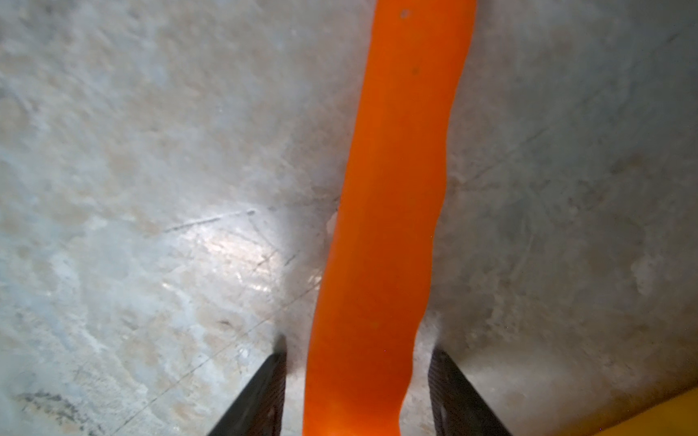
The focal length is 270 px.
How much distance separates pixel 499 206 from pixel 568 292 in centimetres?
3.8

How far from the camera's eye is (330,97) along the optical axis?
6.3 cm

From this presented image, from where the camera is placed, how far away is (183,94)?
0.208 feet

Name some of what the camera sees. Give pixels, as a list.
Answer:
- orange handle (388, 223)

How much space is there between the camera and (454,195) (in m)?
0.072

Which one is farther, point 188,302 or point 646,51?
point 188,302

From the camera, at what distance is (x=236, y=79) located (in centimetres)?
6.2

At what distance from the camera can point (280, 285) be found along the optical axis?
8.5 cm

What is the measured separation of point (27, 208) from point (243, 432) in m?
0.080

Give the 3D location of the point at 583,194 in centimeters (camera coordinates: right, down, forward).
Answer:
(6.2, -0.6, 7.2)

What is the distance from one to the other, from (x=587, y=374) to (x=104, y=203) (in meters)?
0.164

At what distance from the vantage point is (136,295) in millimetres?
87

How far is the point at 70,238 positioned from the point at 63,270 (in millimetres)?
12

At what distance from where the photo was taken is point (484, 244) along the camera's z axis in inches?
3.06

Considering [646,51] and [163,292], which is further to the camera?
[163,292]

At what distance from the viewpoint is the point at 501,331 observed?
9.1 cm

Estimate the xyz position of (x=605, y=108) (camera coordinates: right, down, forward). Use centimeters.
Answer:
(6.0, -2.4, 6.3)
